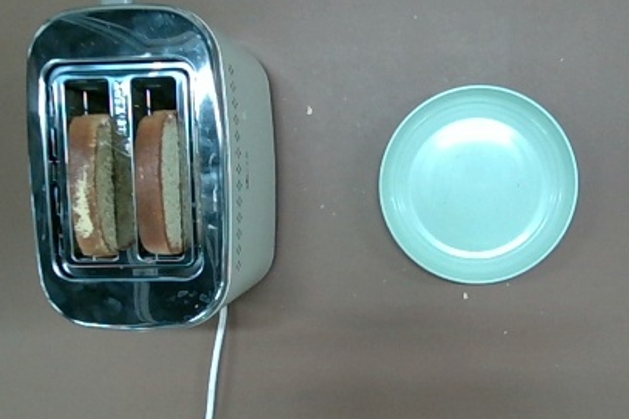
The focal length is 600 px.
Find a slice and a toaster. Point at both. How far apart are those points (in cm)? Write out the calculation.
Slice: pixel (158, 135), depth ~ 41.7 cm
Toaster: pixel (121, 61), depth ~ 44.2 cm
Offset in the image plane ~ 7.0 cm
Depth offset = 44.2 - 41.7 = 2.5 cm
Distance = sqrt(offset in the image plane**2 + depth offset**2) = sqrt(7.0**2 + 2.5**2) = 7.4 cm
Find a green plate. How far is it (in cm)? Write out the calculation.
Pixel: (478, 169)
Opposite edges: (408, 255), (549, 114)
Size in pixels = sqrt((549 - 408)**2 + (255 - 114)**2) = 199 px
Physical size ~ 19.9 cm
Depth = focal length * physical size / size in pixels = 600 * 19.9 / 199 = 60.0 cm
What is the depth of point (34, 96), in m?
0.448
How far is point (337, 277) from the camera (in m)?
0.637
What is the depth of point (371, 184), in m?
0.627
